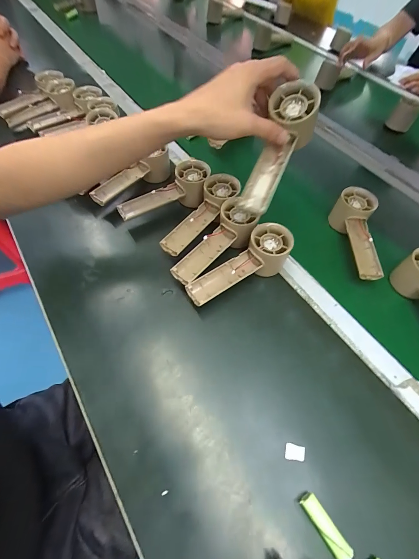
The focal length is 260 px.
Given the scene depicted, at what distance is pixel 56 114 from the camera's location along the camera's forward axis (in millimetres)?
539

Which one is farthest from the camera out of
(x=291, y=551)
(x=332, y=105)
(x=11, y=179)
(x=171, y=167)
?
(x=332, y=105)

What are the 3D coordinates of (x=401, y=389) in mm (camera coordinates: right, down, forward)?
(229, 132, 312)

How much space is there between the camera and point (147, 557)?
0.745 ft

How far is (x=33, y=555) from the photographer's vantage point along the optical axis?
0.992 feet

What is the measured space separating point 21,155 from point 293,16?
4.634ft

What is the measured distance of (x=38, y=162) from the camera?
1.113 feet

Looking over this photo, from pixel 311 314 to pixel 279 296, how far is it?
0.049m

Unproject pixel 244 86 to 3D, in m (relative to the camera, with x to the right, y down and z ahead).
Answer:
(0.037, -0.201, 0.273)

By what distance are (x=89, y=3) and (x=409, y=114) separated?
114.6 cm

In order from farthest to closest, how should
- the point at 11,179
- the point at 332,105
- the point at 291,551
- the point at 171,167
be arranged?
the point at 332,105
the point at 171,167
the point at 11,179
the point at 291,551

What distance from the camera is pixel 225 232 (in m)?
0.385

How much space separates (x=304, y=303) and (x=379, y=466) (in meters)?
0.194

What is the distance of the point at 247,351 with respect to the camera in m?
0.313

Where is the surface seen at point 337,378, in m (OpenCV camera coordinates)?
(0.153, 0.118, 0.313)

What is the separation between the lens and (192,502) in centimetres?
24.9

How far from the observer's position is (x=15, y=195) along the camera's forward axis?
389mm

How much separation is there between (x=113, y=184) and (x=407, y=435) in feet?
1.739

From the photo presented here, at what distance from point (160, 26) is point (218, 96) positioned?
99.2 cm

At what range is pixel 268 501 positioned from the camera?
25.0cm

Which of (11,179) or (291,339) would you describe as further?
(11,179)

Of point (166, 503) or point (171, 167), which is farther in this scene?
point (171, 167)

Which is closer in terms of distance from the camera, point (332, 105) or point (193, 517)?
point (193, 517)
